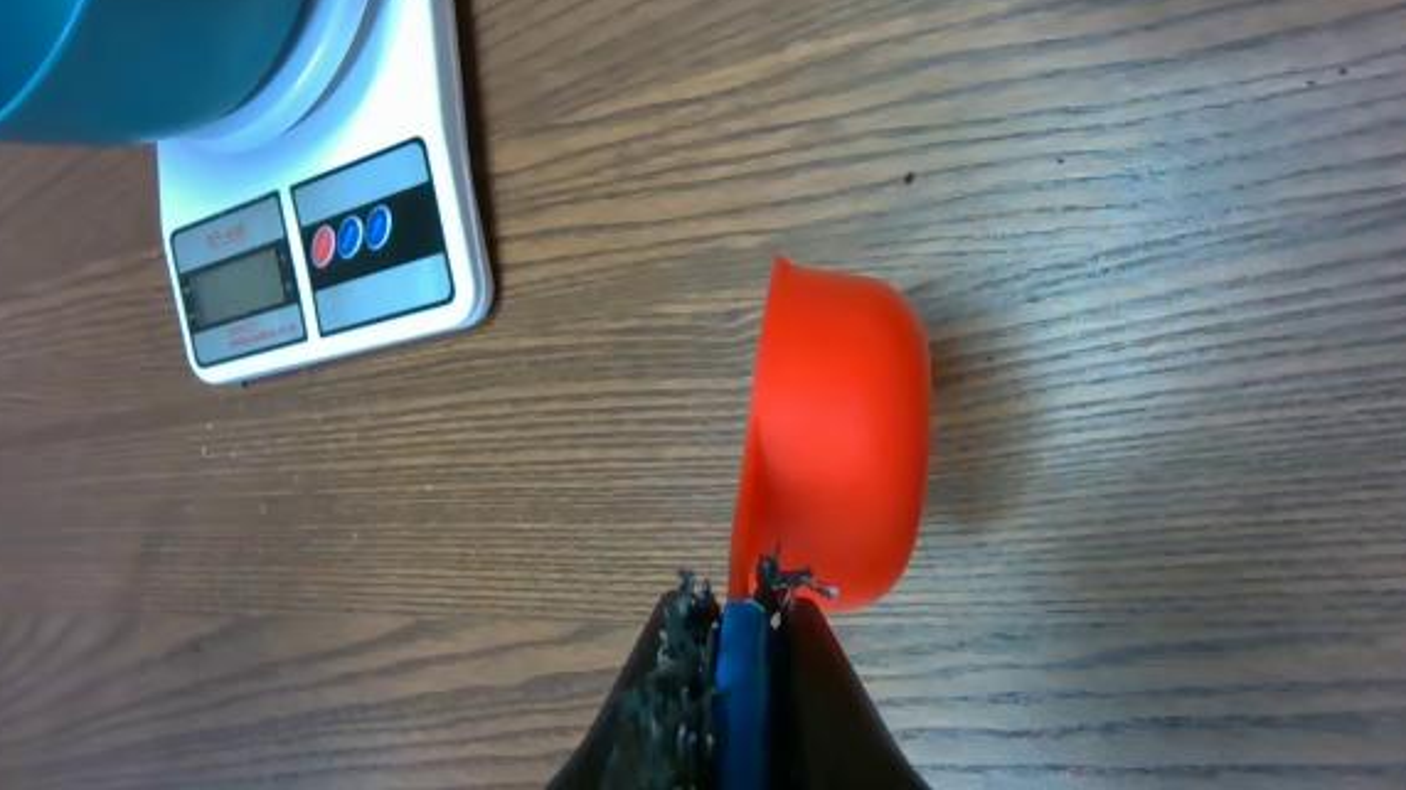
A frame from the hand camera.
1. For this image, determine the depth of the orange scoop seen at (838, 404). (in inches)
roughly 5.3 in
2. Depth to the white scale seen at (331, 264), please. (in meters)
roughly 0.281 m
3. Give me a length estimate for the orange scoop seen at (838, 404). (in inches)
roughly 2.2 in
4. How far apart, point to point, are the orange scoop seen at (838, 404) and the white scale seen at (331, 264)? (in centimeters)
roughly 22.5 cm
